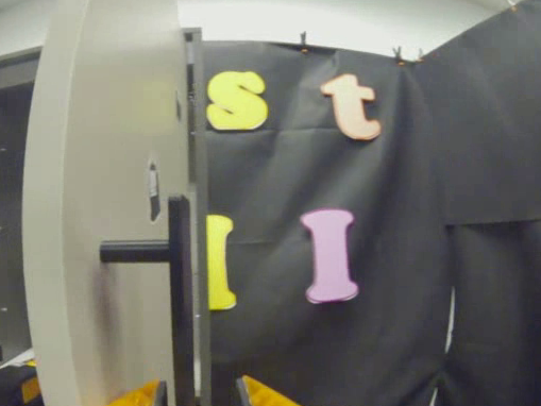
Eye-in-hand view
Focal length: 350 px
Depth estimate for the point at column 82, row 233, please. 4.5 in
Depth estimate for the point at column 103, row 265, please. 5.1 in
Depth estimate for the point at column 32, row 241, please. 3.8 in
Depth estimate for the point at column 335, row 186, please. 36.7 in
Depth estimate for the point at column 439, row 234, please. 36.6 in
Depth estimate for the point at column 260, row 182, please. 35.8 in
